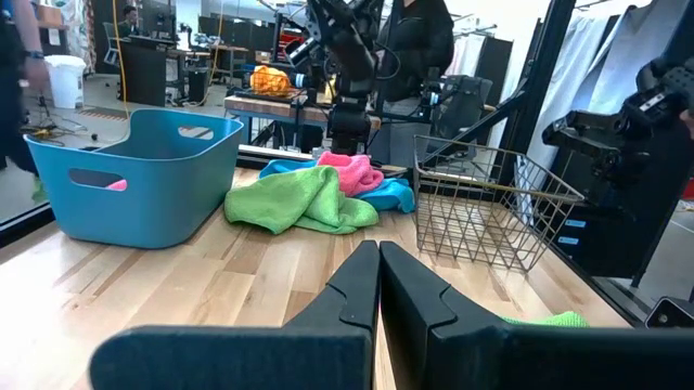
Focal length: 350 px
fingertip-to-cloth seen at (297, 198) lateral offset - 3.4 in left
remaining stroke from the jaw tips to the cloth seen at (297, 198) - 15.4 in
